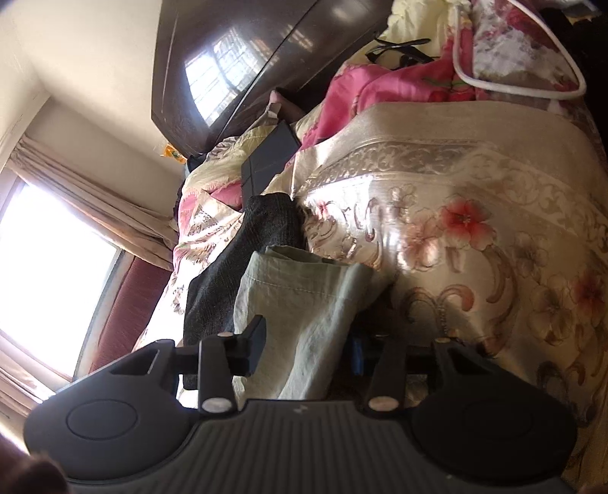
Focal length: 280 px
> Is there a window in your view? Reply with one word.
Yes
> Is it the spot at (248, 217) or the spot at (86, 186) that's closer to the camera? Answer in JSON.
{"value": "spot at (248, 217)"}
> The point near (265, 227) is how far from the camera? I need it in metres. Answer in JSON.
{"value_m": 0.338}
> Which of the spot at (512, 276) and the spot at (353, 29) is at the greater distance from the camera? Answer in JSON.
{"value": "spot at (353, 29)"}
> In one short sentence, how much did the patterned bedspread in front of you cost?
I can't tell its price from a photo.
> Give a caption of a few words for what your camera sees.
Clothes on a floral bedspread, tilted view
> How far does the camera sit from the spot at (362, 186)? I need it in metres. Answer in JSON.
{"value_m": 0.185}
